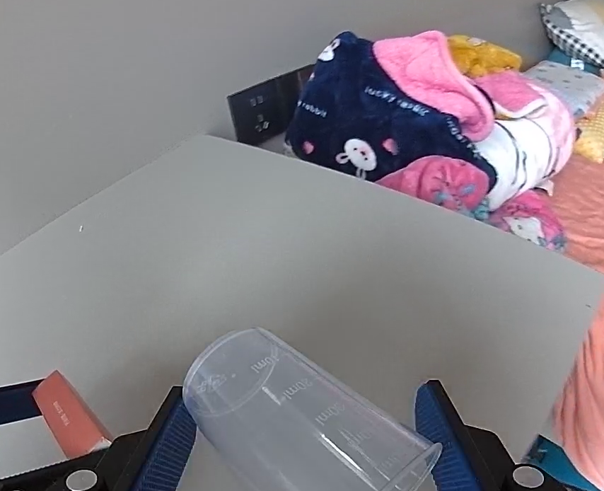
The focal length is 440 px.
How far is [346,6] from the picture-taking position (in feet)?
2.143

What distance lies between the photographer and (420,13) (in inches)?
31.40

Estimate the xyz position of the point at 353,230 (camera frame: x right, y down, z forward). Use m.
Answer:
(0.040, -0.012, 0.341)

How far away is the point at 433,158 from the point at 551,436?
61.4cm

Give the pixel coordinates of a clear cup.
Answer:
(313, 446)

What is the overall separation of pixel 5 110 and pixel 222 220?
0.273 metres

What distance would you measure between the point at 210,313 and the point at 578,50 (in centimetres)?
168.2

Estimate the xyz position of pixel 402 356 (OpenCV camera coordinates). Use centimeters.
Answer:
(5.7, 6.3, 23.8)

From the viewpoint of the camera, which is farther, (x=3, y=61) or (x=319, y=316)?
(x=3, y=61)

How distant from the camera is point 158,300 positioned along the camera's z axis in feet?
1.017

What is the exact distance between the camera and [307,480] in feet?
0.246

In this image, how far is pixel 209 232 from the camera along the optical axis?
14.58 inches

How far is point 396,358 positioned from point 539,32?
1656mm

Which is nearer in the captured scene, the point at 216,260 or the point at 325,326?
the point at 325,326

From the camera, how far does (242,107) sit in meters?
0.586

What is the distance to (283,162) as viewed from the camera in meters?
0.456

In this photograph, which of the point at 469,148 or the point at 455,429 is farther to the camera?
the point at 469,148

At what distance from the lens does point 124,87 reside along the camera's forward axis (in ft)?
1.507
